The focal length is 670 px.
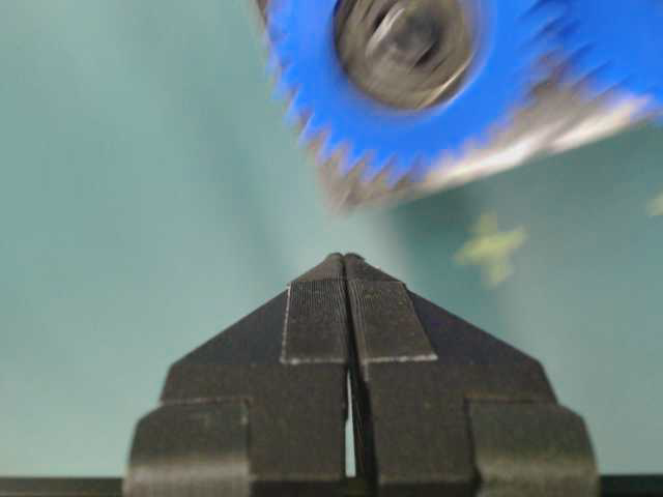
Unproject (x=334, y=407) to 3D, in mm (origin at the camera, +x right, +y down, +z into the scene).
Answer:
(1, 19, 84)

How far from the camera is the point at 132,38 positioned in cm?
23.7

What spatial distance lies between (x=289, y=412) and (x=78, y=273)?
0.725 ft

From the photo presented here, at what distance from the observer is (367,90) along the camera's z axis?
0.162 metres

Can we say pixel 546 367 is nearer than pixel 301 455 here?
No

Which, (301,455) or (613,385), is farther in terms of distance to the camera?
(613,385)

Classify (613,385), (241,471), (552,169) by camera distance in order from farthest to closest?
(613,385) > (552,169) > (241,471)

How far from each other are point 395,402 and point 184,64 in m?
0.185

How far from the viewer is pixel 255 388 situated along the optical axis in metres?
0.087

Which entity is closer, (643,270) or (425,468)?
(425,468)

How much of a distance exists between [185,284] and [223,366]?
0.618 feet

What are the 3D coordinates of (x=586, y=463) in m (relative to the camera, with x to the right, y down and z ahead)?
(0.030, 0.024, 0.077)

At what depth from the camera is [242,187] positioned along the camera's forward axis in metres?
0.254

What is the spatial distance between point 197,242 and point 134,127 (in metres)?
0.050

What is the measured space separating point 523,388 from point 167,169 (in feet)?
0.641

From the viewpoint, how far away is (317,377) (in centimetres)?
8.9

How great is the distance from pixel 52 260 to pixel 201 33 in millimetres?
116

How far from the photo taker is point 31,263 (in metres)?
0.281

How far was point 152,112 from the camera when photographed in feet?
0.809

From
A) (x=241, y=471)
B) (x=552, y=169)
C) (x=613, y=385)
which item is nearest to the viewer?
(x=241, y=471)

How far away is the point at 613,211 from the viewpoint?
0.772ft

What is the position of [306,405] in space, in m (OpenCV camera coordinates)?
(-0.003, 0.018, 0.084)

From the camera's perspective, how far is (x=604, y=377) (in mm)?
262
